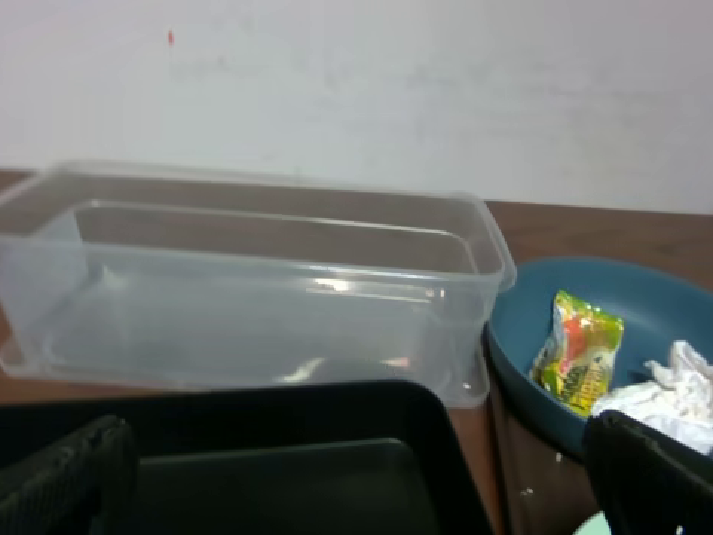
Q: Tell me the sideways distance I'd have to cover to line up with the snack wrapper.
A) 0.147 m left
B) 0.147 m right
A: B
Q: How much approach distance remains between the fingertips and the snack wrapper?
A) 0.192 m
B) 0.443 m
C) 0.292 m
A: A
